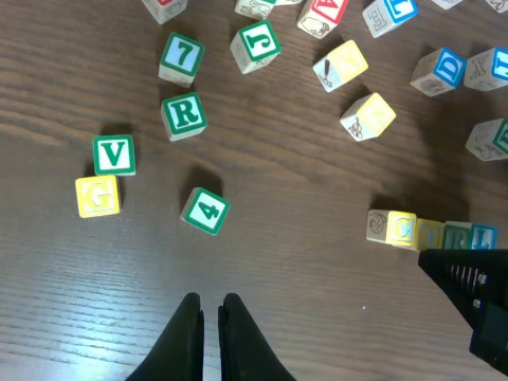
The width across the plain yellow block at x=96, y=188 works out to 30 millimetres.
